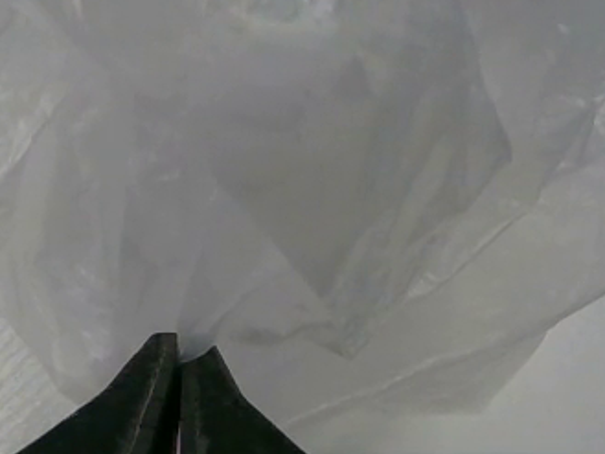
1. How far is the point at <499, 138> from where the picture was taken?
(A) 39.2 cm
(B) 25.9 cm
(B)
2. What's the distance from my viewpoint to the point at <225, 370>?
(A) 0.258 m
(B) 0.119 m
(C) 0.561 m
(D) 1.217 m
(B)
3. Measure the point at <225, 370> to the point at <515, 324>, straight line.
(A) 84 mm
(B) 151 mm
(B)
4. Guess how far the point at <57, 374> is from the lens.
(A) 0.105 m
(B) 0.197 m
(B)
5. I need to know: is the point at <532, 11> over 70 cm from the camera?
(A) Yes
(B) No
(B)
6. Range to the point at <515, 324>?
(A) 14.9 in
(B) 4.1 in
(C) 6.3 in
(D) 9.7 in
(D)
